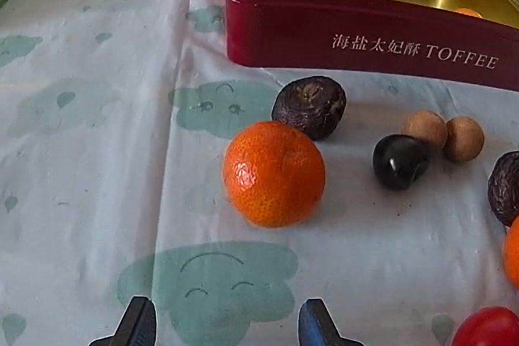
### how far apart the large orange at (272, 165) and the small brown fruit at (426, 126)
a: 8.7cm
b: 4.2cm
a: 8.7cm

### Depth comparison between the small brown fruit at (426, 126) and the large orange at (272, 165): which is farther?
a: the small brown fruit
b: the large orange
a: the small brown fruit

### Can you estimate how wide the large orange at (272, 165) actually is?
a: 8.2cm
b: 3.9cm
b: 3.9cm

